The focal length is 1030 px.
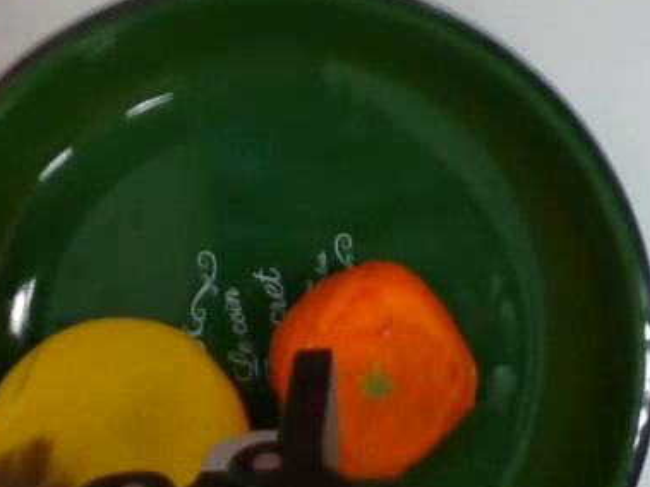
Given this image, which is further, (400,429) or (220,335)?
(220,335)

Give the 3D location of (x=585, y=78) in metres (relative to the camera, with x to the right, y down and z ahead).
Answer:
(0.083, -0.053, 0.327)

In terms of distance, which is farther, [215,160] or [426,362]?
[215,160]

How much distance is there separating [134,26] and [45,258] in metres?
0.074

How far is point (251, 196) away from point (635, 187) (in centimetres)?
12.1

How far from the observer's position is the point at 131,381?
261mm

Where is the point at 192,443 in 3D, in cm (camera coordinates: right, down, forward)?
(-3.2, 4.9, 25.7)

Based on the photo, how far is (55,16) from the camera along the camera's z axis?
1.098 ft

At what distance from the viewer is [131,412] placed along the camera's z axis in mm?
254

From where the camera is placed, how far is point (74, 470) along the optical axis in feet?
0.788

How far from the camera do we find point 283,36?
1.032 ft

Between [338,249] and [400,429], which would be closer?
[400,429]

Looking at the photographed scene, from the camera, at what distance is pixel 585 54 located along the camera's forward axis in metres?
0.328

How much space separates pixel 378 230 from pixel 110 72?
92 mm

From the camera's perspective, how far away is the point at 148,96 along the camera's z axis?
12.48 inches

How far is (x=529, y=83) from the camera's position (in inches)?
11.88

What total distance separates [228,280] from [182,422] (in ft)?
0.221

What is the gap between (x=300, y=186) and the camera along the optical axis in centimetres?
31.9

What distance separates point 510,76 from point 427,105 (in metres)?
0.028

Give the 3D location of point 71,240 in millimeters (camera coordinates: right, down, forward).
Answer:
(-76, -1, 318)

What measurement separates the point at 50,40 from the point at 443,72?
0.114 metres
